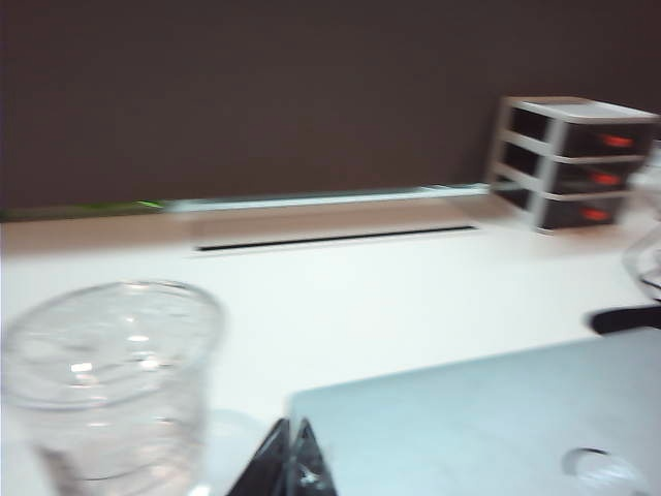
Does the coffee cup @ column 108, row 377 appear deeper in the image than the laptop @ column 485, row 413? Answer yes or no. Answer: No
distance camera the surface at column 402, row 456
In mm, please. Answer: That's 274 millimetres.
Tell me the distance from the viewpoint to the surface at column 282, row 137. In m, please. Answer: Roughly 0.65 metres.
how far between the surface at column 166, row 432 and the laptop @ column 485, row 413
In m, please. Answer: That's roughly 0.20 metres.
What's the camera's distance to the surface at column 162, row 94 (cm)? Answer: I'd estimate 59 centimetres.
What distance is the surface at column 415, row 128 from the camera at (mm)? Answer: Looks like 693 millimetres.
